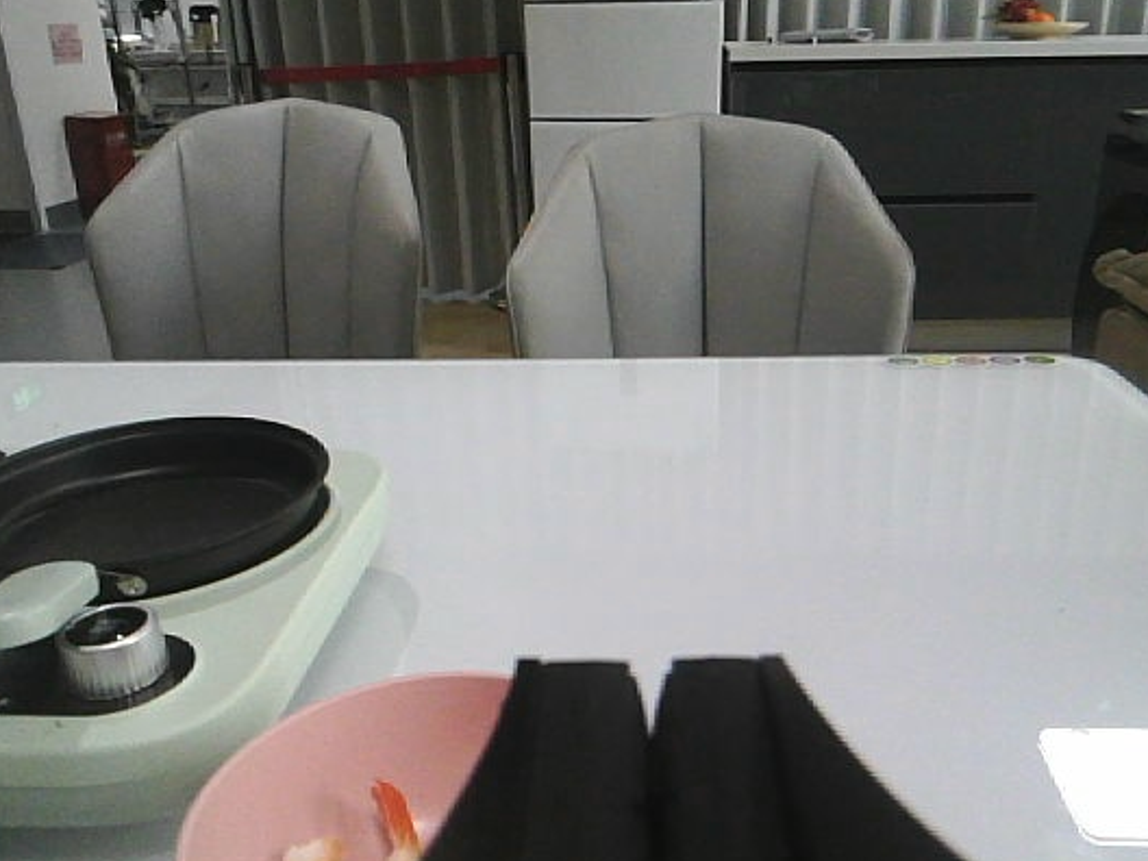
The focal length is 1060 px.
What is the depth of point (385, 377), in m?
0.897
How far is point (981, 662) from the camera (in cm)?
49.0
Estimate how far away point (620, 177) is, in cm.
129.8
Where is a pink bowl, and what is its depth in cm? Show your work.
Location: (296, 783)
Edges: (245, 746), (386, 844)
Span in pixels = sqrt((386 - 245)^2 + (844 - 746)^2) = 172 px
Physical span: about 5.7 cm
Depth = focal length * physical span / span in pixels = 1060 * 5.7 / 172 = 35.1 cm
